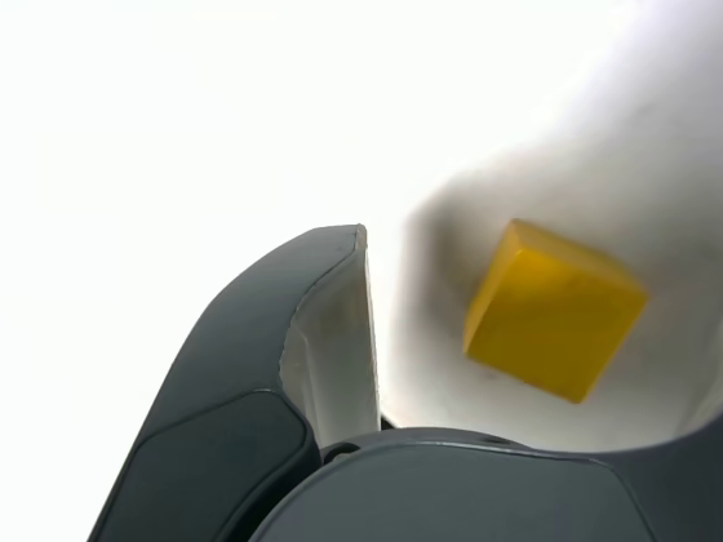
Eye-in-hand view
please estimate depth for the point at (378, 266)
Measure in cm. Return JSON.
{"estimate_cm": 20.1}
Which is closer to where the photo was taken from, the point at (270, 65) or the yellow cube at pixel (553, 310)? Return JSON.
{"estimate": "yellow cube at pixel (553, 310)"}
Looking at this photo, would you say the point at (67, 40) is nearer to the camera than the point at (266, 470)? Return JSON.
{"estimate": false}
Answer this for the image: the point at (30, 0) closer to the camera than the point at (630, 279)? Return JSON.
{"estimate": false}
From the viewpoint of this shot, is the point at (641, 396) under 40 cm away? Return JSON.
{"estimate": true}
